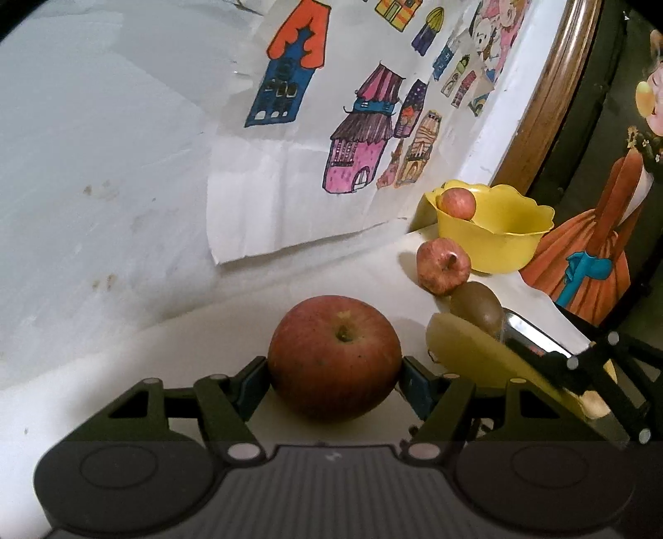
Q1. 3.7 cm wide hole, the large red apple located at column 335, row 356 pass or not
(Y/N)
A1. N

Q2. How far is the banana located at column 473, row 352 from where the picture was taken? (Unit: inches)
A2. 6.6

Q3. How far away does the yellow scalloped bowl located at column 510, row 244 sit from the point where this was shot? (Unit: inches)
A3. 14.4

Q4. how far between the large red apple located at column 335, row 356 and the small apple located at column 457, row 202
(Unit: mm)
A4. 399

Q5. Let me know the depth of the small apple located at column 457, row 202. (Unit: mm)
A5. 434

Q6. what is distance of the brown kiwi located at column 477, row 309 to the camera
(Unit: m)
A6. 0.275

